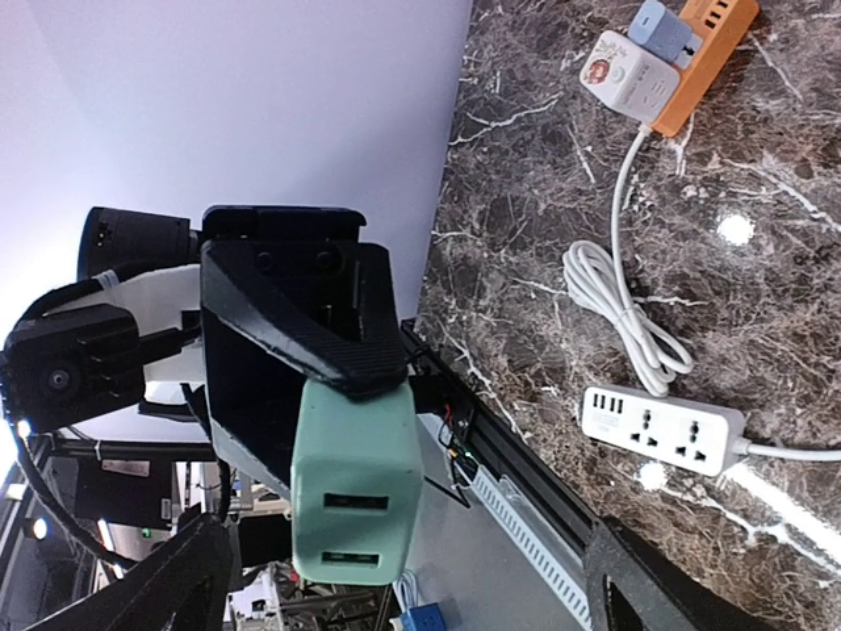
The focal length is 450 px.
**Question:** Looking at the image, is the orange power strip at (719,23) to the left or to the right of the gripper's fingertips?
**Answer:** right

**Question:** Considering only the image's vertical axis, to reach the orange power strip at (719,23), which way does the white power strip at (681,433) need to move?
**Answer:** up

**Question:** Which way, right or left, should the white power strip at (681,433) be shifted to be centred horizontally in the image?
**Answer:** left

